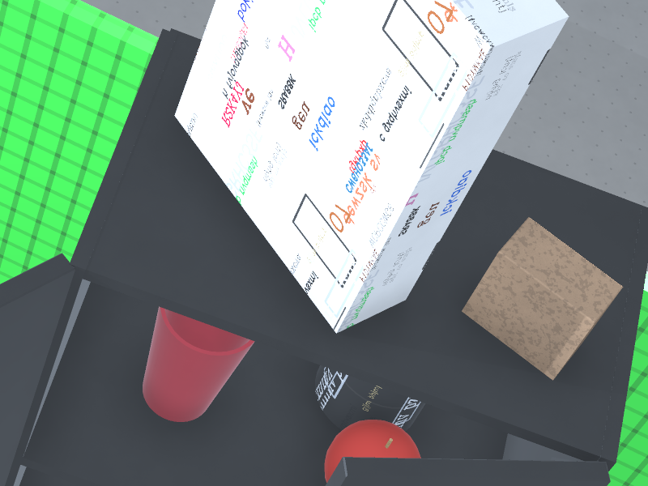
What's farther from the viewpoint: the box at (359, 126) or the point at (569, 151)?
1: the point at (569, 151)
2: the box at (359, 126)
1: the point at (569, 151)
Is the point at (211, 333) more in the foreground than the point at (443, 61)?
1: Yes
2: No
2: No
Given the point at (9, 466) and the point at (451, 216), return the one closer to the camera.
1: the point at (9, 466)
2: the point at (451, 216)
2: the point at (451, 216)
